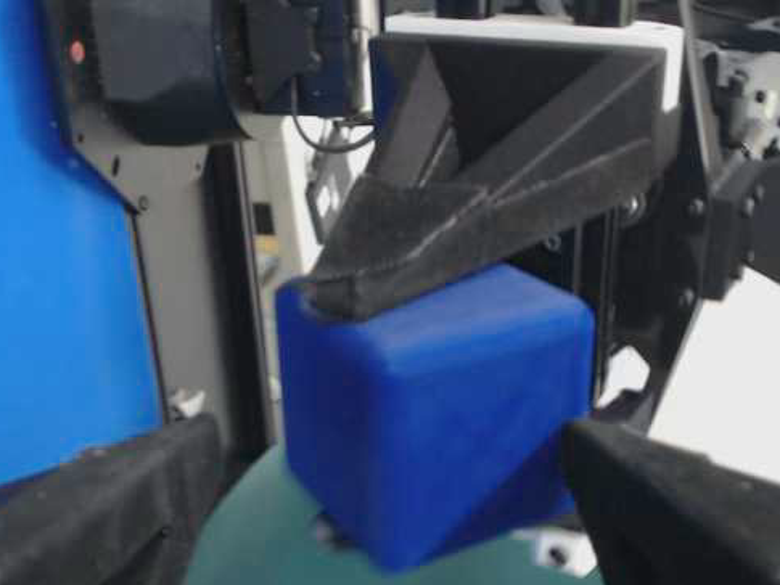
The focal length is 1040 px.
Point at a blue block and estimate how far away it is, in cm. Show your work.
Pixel: (428, 409)
Edge pixels: (285, 431), (588, 406)
Apparent span = √((588 − 285)² + (431 − 406)²) = 304 px
Real span ≈ 5.3 cm
Depth = focal length × real span / apparent span = 1040 × 5.3 / 304 = 18.1 cm
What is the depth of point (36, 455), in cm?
59.0
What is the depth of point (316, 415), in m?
0.17
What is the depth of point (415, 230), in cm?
16.8
